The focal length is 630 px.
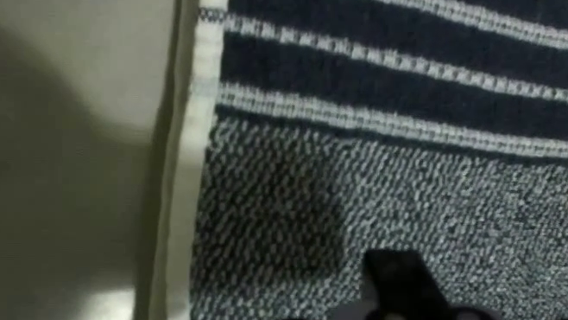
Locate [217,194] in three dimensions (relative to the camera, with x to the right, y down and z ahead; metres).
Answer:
(-0.018, 0.010, 0.175)

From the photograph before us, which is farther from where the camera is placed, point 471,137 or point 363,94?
point 471,137

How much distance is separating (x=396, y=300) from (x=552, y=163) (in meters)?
0.13

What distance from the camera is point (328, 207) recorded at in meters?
0.19

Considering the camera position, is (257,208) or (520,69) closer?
(257,208)

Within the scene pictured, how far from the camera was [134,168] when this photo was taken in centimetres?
17.3

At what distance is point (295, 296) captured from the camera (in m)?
0.19

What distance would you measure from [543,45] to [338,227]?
9.8 cm

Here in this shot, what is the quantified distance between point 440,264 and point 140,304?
10.1 centimetres

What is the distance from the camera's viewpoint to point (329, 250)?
19.2cm

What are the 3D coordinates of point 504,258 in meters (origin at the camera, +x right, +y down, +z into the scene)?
(0.080, 0.036, 0.226)

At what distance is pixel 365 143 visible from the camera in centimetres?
19.4

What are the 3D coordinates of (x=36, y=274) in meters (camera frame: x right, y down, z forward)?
(-0.064, 0.030, 0.163)

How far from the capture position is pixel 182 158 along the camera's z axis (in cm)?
16.9

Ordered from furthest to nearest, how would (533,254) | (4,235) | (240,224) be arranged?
(533,254), (240,224), (4,235)

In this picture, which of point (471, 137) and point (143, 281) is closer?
point (143, 281)

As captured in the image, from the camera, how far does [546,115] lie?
0.748 ft

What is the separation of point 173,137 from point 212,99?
1.5cm

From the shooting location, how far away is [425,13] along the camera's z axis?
197 millimetres

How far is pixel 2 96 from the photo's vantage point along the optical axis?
15.7cm

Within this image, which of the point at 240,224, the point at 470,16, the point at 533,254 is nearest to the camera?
the point at 240,224

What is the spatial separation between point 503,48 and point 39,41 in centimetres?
14.3

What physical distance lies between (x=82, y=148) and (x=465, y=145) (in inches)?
4.86
